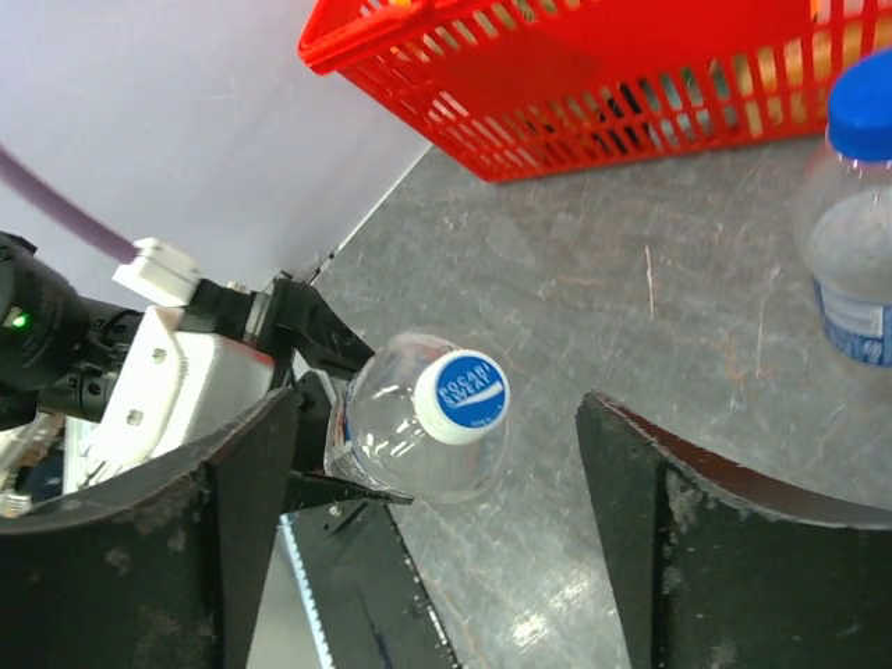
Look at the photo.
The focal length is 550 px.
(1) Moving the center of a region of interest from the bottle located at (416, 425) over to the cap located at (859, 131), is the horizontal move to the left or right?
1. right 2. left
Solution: 1
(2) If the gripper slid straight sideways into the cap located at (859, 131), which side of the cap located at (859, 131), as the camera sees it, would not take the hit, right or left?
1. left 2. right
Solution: 2
